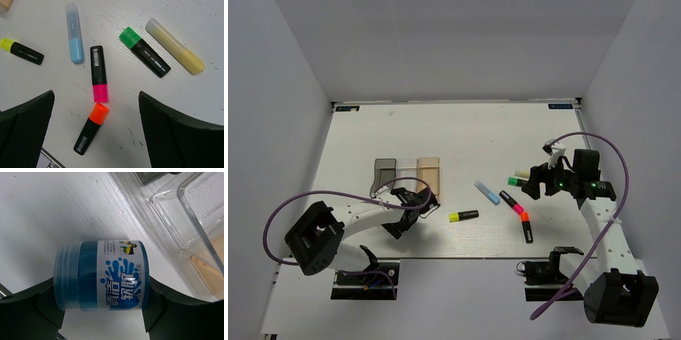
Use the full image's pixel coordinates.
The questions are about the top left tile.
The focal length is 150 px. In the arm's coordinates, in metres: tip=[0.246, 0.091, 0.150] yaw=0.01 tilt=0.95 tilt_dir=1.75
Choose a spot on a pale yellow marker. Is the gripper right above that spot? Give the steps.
Pale yellow marker: pixel (174, 46)
Where the gripper would land: (116, 89)
Gap right in the image ~ 0.100 m
Gap up in the image ~ 0.074 m
Image right, in the arm's axes = (cos(yaw), sin(yaw)) = (cos(0.01), sin(0.01)) = (1.000, 0.010)
Image up, in the arm's axes = (-sin(yaw), cos(yaw)) = (-0.010, 1.000)
Move = gap right * image right + gap up * image up = 0.100 * (1.000, 0.010) + 0.074 * (-0.010, 1.000) = (0.099, 0.075) m
Goal = tip + move = (0.246, 0.091) + (0.099, 0.075) = (0.345, 0.166) m
Length of the move = sqrt(0.099**2 + 0.075**2) = 0.124 m
Lined up (within 0.02 m)? 0.124 >= 0.02, so no
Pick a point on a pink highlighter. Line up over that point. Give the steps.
Pink highlighter: pixel (98, 73)
Where the gripper would land: (116, 89)
Gap right in the image ~ -0.031 m
Gap up in the image ~ 0.030 m
Image right, in the arm's axes = (cos(yaw), sin(yaw)) = (cos(0.01), sin(0.01)) = (1.000, 0.010)
Image up, in the arm's axes = (-sin(yaw), cos(yaw)) = (-0.010, 1.000)
Move = gap right * image right + gap up * image up = -0.031 * (1.000, 0.010) + 0.030 * (-0.010, 1.000) = (-0.031, 0.030) m
Goal = tip + move = (0.246, 0.091) + (-0.031, 0.030) = (0.215, 0.121) m
Length of the move = sqrt((-0.031)**2 + 0.030**2) = 0.043 m
Lined up to begin with (within 0.02 m)? 0.043 >= 0.02, so no
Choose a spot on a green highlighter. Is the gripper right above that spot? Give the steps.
Green highlighter: pixel (145, 52)
Where the gripper would land: (116, 89)
Gap right in the image ~ 0.052 m
Gap up in the image ~ 0.066 m
Image right, in the arm's axes = (cos(yaw), sin(yaw)) = (cos(0.01), sin(0.01)) = (1.000, 0.010)
Image up, in the arm's axes = (-sin(yaw), cos(yaw)) = (-0.010, 1.000)
Move = gap right * image right + gap up * image up = 0.052 * (1.000, 0.010) + 0.066 * (-0.010, 1.000) = (0.051, 0.067) m
Goal = tip + move = (0.246, 0.091) + (0.051, 0.067) = (0.297, 0.158) m
Length of the move = sqrt(0.051**2 + 0.067**2) = 0.084 m
Lined up (within 0.02 m)? 0.084 >= 0.02, so no
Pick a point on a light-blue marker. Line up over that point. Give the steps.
Light-blue marker: pixel (74, 33)
Where the gripper would land: (116, 89)
Gap right in the image ~ -0.080 m
Gap up in the image ~ 0.109 m
Image right, in the arm's axes = (cos(yaw), sin(yaw)) = (cos(0.01), sin(0.01)) = (1.000, 0.010)
Image up, in the arm's axes = (-sin(yaw), cos(yaw)) = (-0.010, 1.000)
Move = gap right * image right + gap up * image up = -0.080 * (1.000, 0.010) + 0.109 * (-0.010, 1.000) = (-0.081, 0.108) m
Goal = tip + move = (0.246, 0.091) + (-0.081, 0.108) = (0.165, 0.199) m
Length of the move = sqrt((-0.081)**2 + 0.108**2) = 0.135 m
Lined up to begin with (within 0.02 m)? 0.135 >= 0.02, so no
